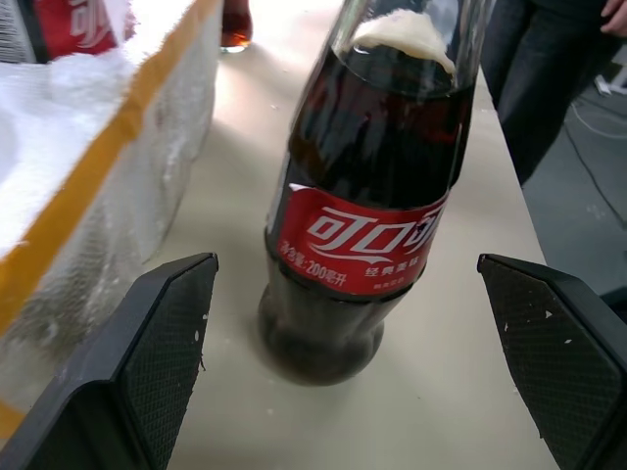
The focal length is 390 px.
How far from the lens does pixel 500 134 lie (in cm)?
34.6

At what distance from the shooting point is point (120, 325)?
0.065 metres

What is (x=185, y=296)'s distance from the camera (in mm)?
83

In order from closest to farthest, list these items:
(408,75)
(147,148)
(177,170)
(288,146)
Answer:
(408,75) < (288,146) < (147,148) < (177,170)

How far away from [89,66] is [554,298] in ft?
0.486

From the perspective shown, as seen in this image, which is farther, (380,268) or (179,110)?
(179,110)

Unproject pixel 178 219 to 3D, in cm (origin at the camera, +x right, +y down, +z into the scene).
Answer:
(-7.5, -0.9, 21.4)

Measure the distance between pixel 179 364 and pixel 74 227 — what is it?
0.182 ft

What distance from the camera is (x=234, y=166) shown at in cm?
25.0

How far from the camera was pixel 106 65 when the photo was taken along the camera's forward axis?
128 millimetres

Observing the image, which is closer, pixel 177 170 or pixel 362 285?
pixel 362 285

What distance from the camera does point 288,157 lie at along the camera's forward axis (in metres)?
0.102

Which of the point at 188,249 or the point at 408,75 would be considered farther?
the point at 188,249

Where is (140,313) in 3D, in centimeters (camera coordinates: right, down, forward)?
(-3.0, 1.3, 6.7)

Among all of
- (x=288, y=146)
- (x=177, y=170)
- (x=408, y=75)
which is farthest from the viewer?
(x=177, y=170)

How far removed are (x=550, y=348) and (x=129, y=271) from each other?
0.485 ft

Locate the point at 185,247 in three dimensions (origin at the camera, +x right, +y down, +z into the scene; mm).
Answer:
(-67, 5, 202)

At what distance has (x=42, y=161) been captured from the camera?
9.8cm

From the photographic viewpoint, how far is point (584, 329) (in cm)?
6.4

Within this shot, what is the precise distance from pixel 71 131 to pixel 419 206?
97 mm

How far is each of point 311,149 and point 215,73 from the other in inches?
7.51

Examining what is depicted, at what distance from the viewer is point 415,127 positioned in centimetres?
8.6

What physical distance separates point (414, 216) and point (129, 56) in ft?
0.372
